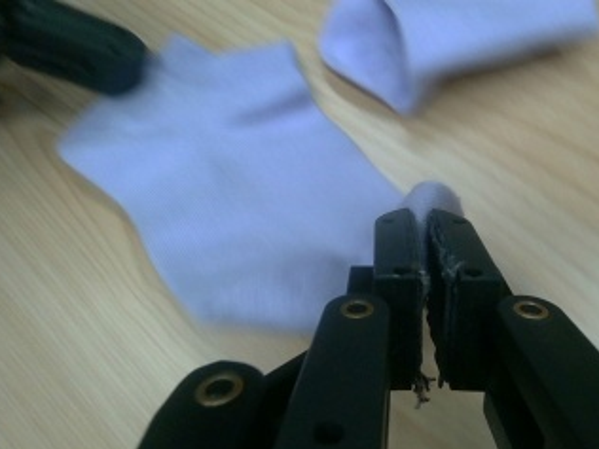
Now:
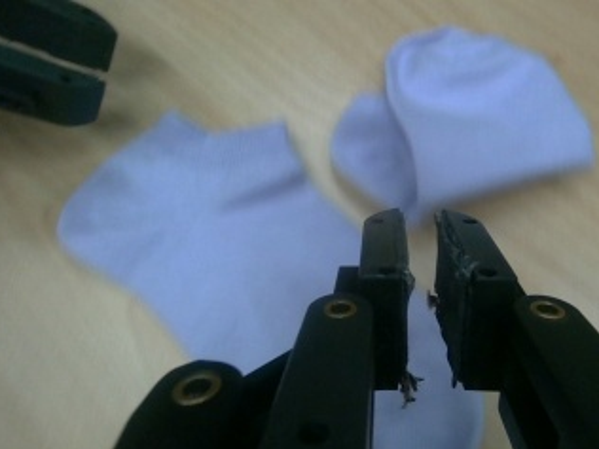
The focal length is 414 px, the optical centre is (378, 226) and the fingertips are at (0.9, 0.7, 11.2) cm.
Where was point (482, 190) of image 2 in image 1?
[476, 57]
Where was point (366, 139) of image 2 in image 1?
[356, 34]
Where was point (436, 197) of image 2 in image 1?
[430, 73]
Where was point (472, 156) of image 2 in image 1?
[464, 24]
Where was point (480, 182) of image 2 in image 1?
[474, 48]
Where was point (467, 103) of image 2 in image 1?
out of view
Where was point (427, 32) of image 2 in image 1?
out of view
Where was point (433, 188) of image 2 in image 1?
[425, 62]
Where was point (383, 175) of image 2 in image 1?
[376, 68]
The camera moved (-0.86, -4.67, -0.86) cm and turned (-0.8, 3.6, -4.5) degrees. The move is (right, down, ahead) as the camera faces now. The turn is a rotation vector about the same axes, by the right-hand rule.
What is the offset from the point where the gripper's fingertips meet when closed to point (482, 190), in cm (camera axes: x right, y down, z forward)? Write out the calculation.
Match in image 1: (476, 57)
Lens distortion: small
Corrected for the turn = (476, 57) rotated by (0.8, -3.6, 4.5) degrees = (462, 60)
Disparity in y = 60 - 190 = -130 px
Pixels from centre = 60 - 226 = -166 px
Depth = (focal length · move down - pixels from centre · move ahead) / disparity = (414 · (-4.67) - (-166) · (-0.86)) / (-130) = (-1933.38 - 142.76) / (-130) = -2076.14 / (-130) = 16.0 cm
Right of the camera = (x - centre x) · depth / focal length = (482 - 378) · 16.0 / 414 = 4.0 cm
Down from the camera = (y - centre y) · depth / focal length = (190 - 226) · 16.0 / 414 = -1.4 cm
From the fingertips = (right, down, depth) - fingertips = (4.0, -1.4, 16.0) - (0.9, 0.7, 11.2) = (3.1, -2.1, 4.8) cm
Between the fingers? no
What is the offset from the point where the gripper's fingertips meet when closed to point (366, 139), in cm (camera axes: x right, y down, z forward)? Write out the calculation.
Match in image 1: (356, 34)
Lens distortion: small
Corrected for the turn = (356, 34) rotated by (0.8, -3.6, 4.5) degrees = (345, 24)
Disparity in y = 24 - 139 = -115 px
Pixels from centre = 24 - 226 = -202 px
Depth = (focal length · move down - pixels from centre · move ahead) / disparity = (414 · (-4.67) - (-202) · (-0.86)) / (-115) = (-1933.38 - 173.72) / (-115) = -2107.1 / (-115) = 18.3 cm
Right of the camera = (x - centre x) · depth / focal length = (366 - 378) · 18.3 / 414 = -0.5 cm
Down from the camera = (y - centre y) · depth / focal length = (139 - 226) · 18.3 / 414 = -3.8 cm
From the fingertips = (right, down, depth) - fingertips = (-0.5, -3.8, 18.3) - (0.9, 0.7, 11.2) = (-1.4, -4.5, 7.1) cm
Between the fingers? no
